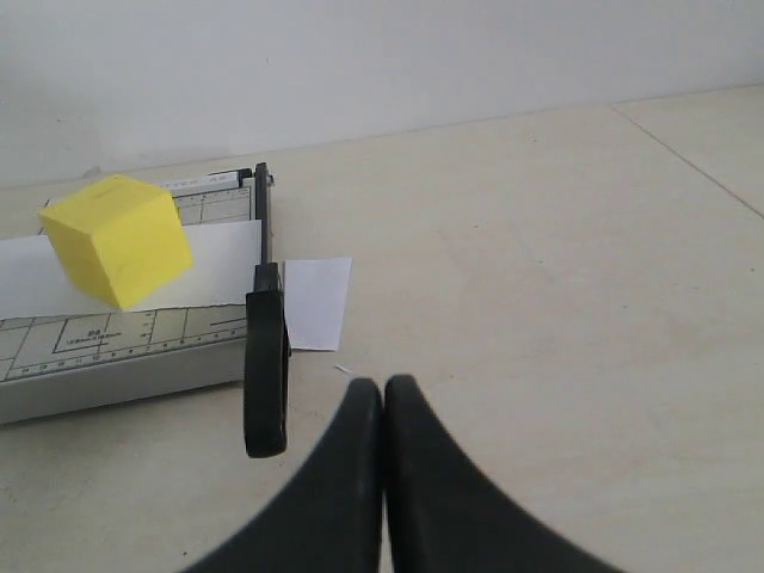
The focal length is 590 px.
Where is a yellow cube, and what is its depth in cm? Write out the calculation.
Pixel: (117, 238)
Edges: (64, 268), (176, 212)
Size in pixels = sqrt((176 - 64)^2 + (268 - 212)^2) = 125 px
Actual size ≈ 8.5 cm
Distance from the camera = focal length * actual size / size in pixels = 590 * 8.5 / 125 = 40.1 cm
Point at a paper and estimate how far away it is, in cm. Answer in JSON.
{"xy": [36, 287], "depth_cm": 42.5}
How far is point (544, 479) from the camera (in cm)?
30.7
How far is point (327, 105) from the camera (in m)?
0.66
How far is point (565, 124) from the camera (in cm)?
68.0
